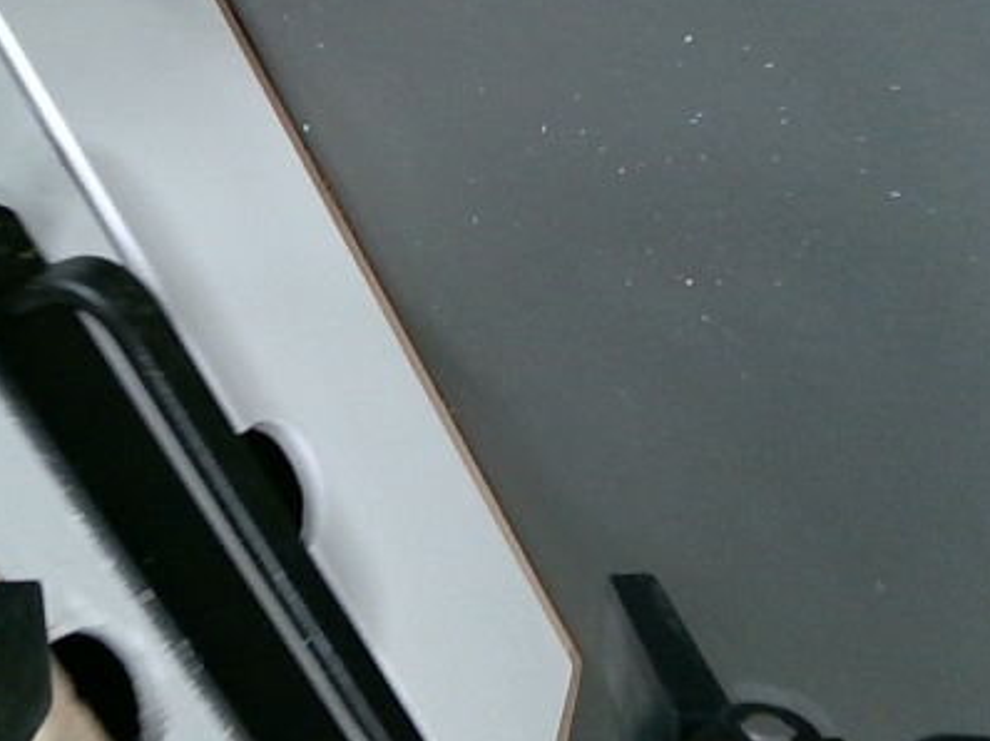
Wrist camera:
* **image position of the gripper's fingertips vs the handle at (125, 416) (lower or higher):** lower
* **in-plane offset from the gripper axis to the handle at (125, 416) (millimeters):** 48 to the left / 28 up
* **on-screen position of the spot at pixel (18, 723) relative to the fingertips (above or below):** below
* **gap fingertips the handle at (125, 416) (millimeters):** 73
